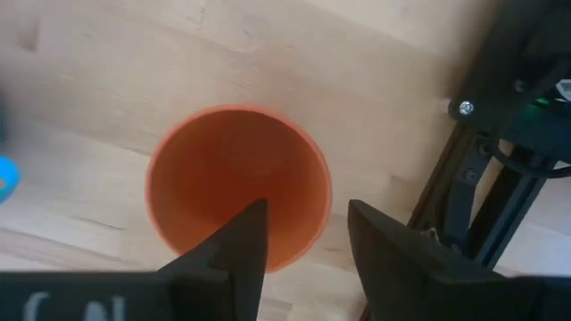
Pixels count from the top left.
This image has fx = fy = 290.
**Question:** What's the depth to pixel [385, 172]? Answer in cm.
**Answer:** 22

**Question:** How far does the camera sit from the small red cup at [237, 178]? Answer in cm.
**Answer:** 20

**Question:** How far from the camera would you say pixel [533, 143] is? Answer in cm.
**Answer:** 19

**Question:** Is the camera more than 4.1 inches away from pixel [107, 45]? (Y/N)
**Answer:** Y

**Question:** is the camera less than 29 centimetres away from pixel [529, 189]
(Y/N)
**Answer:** Y

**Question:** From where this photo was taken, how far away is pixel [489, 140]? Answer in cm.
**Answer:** 19

